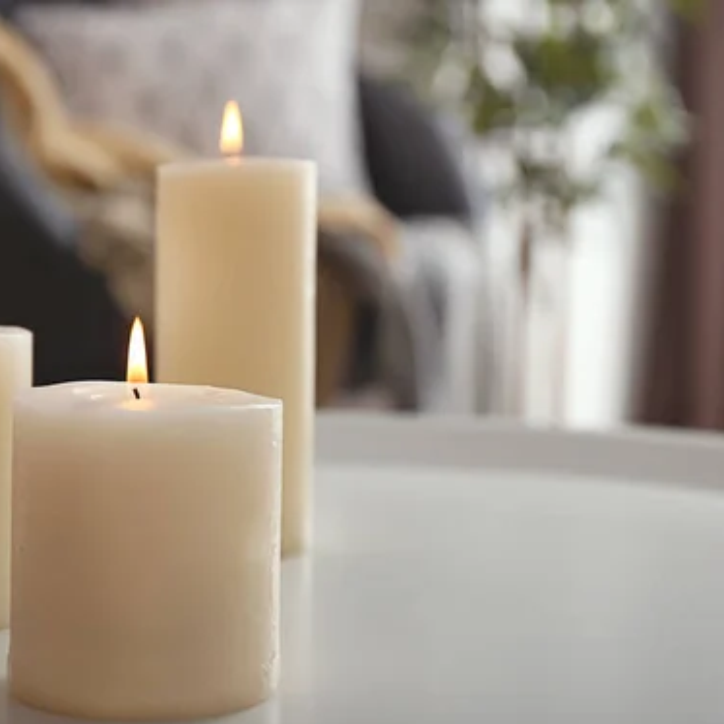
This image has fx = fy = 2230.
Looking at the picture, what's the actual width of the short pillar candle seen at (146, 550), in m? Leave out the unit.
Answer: 0.073
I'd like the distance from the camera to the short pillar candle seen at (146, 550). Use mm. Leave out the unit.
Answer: 613
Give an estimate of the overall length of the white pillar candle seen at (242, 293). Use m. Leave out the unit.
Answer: 0.165
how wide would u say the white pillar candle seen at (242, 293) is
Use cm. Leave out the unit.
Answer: 5.7
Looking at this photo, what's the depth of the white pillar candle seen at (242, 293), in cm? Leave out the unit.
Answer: 80.8
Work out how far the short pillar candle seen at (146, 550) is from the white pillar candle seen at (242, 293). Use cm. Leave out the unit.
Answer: 21.2
